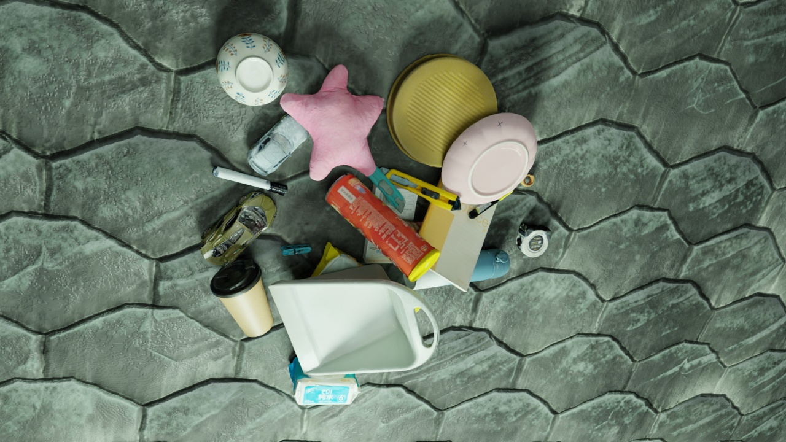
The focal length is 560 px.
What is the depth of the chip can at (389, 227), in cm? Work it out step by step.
Opposite edges: (334, 181), (428, 269)
True span across the view: about 22.3 cm
Span in pixels = sqrt((428 - 334)^2 + (269 - 181)^2) = 129 px
Depth = focal length * true span / span in pixels = 560 * 22.3 / 129 = 96.8 cm
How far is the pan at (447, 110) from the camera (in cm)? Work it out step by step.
Opposite edges: (397, 145), (478, 67)
True span across the view: about 20.9 cm
Span in pixels = sqrt((478 - 397)^2 + (145 - 67)^2) = 112 px
Depth = focal length * true span / span in pixels = 560 * 20.9 / 112 = 104.5 cm
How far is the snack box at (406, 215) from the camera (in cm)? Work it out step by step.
Opposite edges: (399, 188), (387, 263)
True span across the view: about 14.6 cm
Span in pixels = sqrt((399 - 387)^2 + (263 - 188)^2) = 76 px
Depth = focal length * true span / span in pixels = 560 * 14.6 / 76 = 107.6 cm
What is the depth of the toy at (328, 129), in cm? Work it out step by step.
Opposite edges: (331, 70), (330, 172)
True span across the view: about 17.3 cm
Span in pixels = sqrt((331 - 330)^2 + (172 - 70)^2) = 102 px
Depth = focal length * true span / span in pixels = 560 * 17.3 / 102 = 95.0 cm
